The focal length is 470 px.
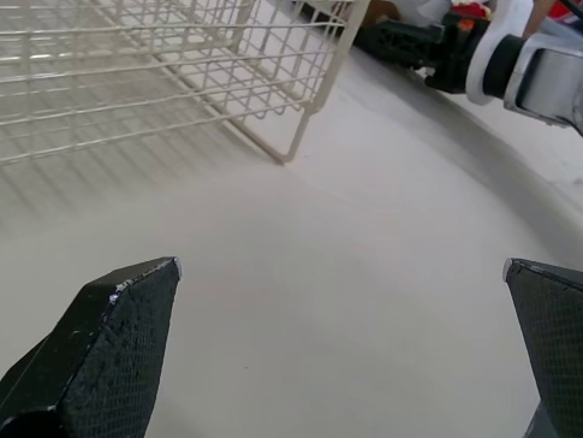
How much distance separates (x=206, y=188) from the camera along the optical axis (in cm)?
22.4

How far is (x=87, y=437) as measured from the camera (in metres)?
0.061

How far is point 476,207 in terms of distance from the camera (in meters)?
0.305

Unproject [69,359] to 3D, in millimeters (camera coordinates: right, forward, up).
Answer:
(-29, 62, -18)

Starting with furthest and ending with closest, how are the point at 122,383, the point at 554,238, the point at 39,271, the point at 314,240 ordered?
the point at 554,238, the point at 314,240, the point at 39,271, the point at 122,383

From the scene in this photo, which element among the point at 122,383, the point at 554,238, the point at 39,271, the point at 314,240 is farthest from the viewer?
the point at 554,238

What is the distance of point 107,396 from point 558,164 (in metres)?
0.445

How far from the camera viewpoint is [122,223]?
19.0 cm

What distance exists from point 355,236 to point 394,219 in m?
0.035

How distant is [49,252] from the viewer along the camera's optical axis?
16.7 cm

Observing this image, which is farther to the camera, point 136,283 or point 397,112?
point 397,112

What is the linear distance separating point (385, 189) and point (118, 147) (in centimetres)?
14.8

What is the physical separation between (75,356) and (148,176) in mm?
162

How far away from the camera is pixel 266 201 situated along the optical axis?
232 millimetres

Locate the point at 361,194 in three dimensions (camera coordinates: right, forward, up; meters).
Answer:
(0.039, 0.266, 0.014)

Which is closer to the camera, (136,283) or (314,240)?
(136,283)

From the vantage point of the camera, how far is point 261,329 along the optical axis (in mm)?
173

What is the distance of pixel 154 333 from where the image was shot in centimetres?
8.6

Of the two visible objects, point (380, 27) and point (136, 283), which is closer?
point (136, 283)

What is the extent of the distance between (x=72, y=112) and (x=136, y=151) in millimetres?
32

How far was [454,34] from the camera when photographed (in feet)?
1.266

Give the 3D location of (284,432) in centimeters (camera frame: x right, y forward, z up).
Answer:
(-0.2, 14.7, -6.8)

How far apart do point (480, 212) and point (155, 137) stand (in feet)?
0.662
